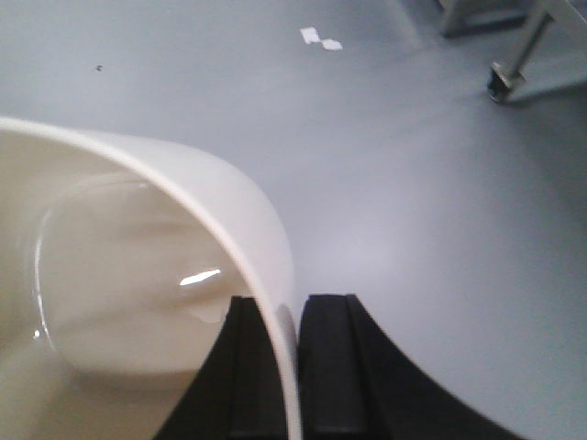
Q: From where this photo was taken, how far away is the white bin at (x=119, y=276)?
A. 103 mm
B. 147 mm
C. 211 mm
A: C
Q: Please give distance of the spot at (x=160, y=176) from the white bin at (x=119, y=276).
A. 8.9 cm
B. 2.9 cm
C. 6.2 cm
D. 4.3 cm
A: A
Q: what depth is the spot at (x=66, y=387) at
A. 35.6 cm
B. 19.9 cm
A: B
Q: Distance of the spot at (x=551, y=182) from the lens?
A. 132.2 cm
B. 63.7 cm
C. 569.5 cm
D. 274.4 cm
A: A
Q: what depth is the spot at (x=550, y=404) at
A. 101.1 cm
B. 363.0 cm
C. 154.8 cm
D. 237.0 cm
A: A
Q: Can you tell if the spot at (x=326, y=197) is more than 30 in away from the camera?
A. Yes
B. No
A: A
